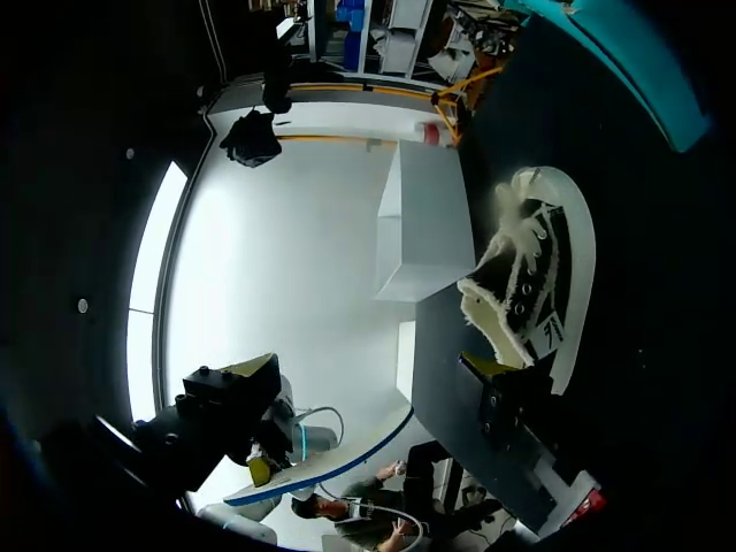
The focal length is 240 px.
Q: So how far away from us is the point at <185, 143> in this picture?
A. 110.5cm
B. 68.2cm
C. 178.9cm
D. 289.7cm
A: C.
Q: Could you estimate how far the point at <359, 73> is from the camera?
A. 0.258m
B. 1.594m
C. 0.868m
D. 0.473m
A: B.
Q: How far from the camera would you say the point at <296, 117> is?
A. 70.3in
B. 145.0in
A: A.
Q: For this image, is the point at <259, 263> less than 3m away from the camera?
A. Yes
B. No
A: A.
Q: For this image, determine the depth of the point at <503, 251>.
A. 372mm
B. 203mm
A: B.
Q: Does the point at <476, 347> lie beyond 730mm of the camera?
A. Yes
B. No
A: B.
